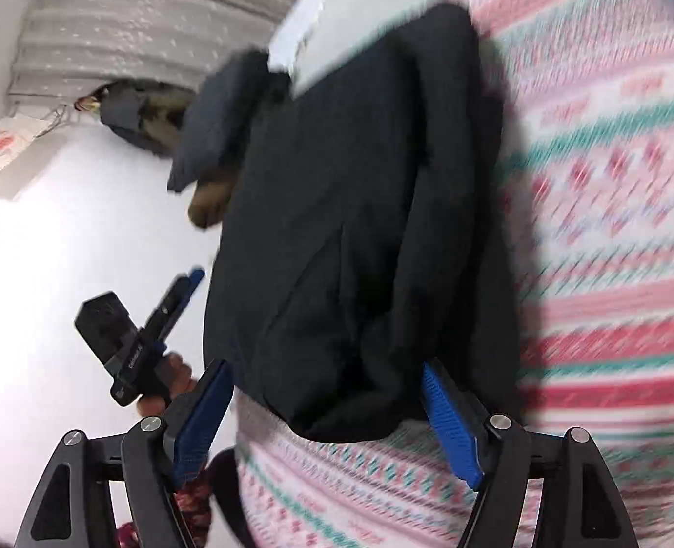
Question: Checking: how far is pixel 117,167 from my camera right now? [m]
Answer: 1.575 m

Question: Checking: how far is pixel 209,204 from my camera right now? [m]
Answer: 0.655 m

Question: Checking: how far is pixel 568,385 from my camera right now? [m]
Answer: 0.108 m

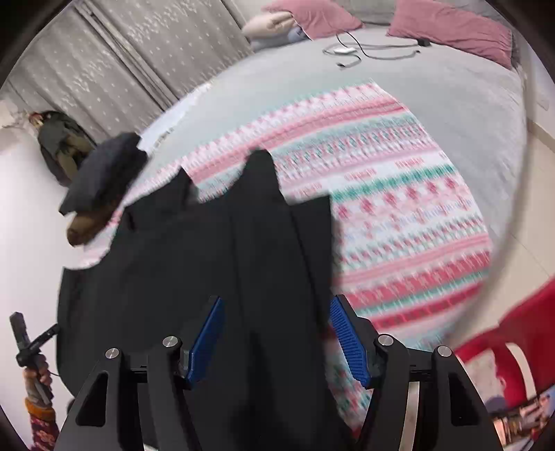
Question: Checking: how far is pixel 366,311 from my camera right now? [m]
Answer: 0.166 m

Question: Checking: how far is pixel 308,239 from my camera right now? [m]
Answer: 0.206 m

Question: Checking: how far is pixel 382,292 from my camera right now? [m]
Answer: 0.168 m

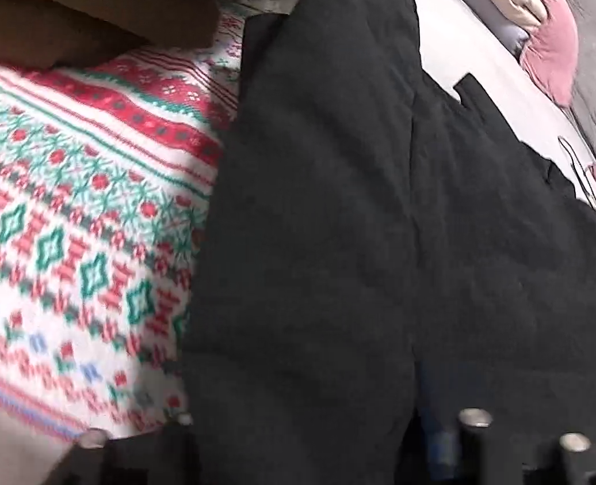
Question: Checking: how far is pixel 351,133 from my camera right now? [m]
Answer: 0.131 m

Question: Checking: how far is pixel 500,29 from my camera right now? [m]
Answer: 0.990 m

Question: Checking: how far is pixel 254,290 from my camera right now? [m]
Answer: 0.096 m

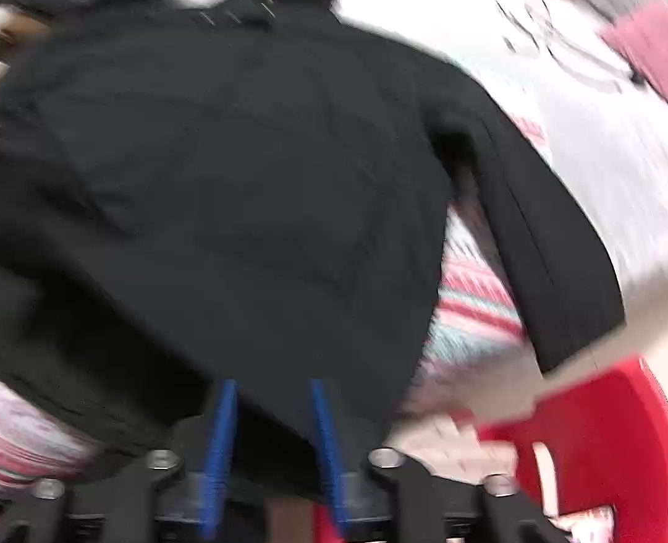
Question: Checking: how far is pixel 384,119 from my camera right now? [m]
Answer: 0.436 m

Question: Checking: how far is pixel 355,119 from my camera right now? [m]
Answer: 0.426 m

Question: Checking: how far is pixel 287,154 from my camera right now? [m]
Answer: 0.369 m

